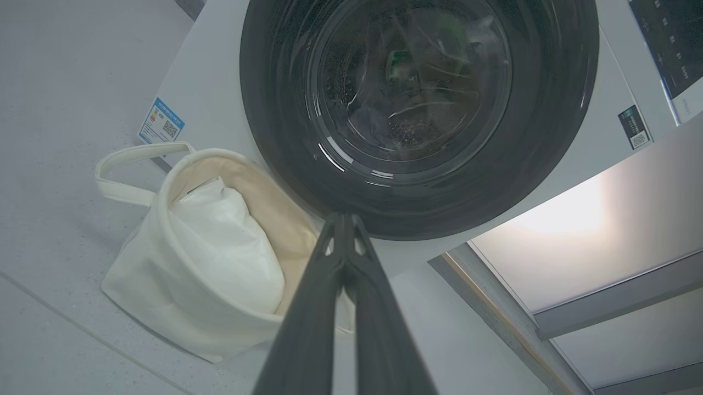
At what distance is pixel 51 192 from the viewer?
1.312 ft

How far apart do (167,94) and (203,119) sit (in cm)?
7.6

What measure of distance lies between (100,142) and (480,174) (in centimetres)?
69.1

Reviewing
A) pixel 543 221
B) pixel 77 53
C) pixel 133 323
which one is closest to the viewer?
pixel 133 323

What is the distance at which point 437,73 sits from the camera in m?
0.39

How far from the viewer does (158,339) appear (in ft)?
1.32

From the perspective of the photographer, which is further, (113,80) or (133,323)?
(113,80)

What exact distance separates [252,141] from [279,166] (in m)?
0.08

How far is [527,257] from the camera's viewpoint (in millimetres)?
1421

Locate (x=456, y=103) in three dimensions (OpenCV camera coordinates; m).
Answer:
(0.161, -0.130, 0.406)

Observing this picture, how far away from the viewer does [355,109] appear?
0.45m

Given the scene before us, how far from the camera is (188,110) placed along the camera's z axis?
46.9cm

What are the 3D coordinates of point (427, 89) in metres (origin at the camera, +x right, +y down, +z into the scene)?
(0.117, -0.152, 0.406)

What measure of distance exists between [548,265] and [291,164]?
5.207ft

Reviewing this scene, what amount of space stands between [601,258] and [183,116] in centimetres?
188.0

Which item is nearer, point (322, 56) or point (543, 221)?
point (322, 56)

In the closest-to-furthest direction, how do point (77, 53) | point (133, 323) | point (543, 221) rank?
point (133, 323) < point (77, 53) < point (543, 221)

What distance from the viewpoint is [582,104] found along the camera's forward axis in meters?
0.33

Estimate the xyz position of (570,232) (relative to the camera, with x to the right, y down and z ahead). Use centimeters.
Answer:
(110.4, 22.0, 130.7)

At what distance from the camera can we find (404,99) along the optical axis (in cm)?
42.2

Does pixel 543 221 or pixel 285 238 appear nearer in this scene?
pixel 285 238

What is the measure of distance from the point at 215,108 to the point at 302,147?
16.9cm

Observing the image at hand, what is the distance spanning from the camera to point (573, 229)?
4.253 ft
